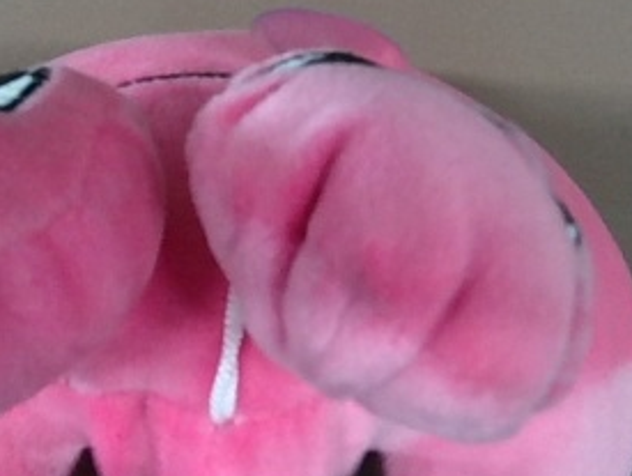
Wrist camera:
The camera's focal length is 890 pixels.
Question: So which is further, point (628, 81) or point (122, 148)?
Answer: Point (628, 81)

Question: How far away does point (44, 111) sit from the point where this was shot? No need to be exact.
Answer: About 10 centimeters

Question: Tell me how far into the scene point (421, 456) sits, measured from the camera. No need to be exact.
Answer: About 16 centimeters

